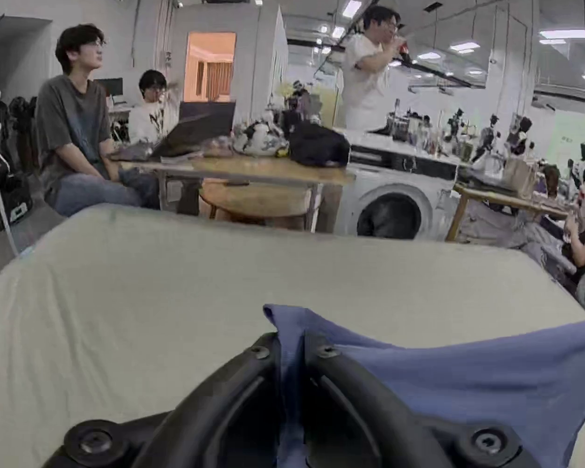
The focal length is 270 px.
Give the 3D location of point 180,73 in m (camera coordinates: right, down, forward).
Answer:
(-2.479, -3.515, 4.806)

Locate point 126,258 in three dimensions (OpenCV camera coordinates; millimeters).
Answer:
(-453, 72, 634)

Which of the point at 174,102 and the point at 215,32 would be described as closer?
the point at 174,102

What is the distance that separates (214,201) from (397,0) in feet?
28.90

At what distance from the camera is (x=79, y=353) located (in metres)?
0.35

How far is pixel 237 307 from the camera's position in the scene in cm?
56.5

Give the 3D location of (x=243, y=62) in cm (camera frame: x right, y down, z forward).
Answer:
(-104.8, -366.1, 483.4)

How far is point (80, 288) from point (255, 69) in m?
5.77

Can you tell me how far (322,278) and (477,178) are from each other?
1.15 meters

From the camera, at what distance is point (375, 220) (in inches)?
50.75

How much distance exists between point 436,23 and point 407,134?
26.994ft

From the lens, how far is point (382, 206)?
125.0 centimetres

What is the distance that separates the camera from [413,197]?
3.936 ft

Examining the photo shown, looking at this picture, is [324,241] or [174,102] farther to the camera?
[174,102]

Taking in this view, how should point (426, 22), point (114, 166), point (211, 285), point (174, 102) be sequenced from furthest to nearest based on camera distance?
point (426, 22)
point (174, 102)
point (114, 166)
point (211, 285)

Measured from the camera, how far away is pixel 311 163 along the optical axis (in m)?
1.07

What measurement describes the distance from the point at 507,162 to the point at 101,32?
2345 millimetres

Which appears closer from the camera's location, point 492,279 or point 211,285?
point 211,285

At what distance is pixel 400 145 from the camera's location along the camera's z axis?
1.22 meters

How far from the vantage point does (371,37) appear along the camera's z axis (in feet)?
4.22

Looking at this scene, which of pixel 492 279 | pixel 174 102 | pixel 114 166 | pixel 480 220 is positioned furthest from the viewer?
pixel 480 220

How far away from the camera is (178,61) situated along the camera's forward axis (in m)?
4.66

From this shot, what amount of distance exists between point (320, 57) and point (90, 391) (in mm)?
8286
